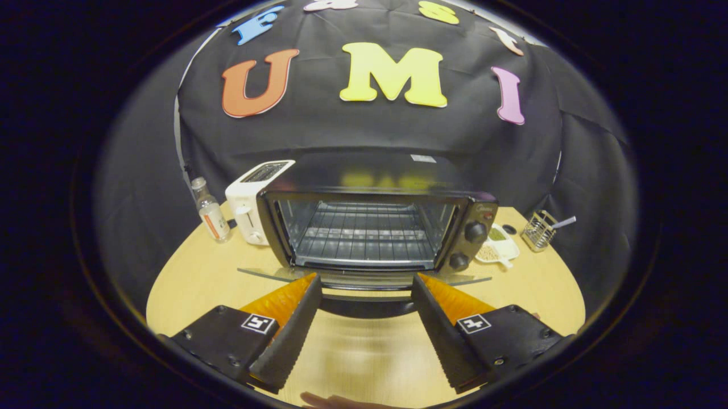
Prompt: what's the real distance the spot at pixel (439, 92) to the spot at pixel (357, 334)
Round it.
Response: About 31 inches.

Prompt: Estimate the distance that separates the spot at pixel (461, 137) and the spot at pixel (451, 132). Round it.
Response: About 2 inches.

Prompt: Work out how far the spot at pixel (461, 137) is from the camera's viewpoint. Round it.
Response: About 23 inches.

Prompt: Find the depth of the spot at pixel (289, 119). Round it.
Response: About 21 inches.

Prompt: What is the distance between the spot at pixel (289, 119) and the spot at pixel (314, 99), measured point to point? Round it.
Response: About 5 inches.

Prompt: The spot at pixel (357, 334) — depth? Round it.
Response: About 8 inches.

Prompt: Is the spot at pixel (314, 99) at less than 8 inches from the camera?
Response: No.

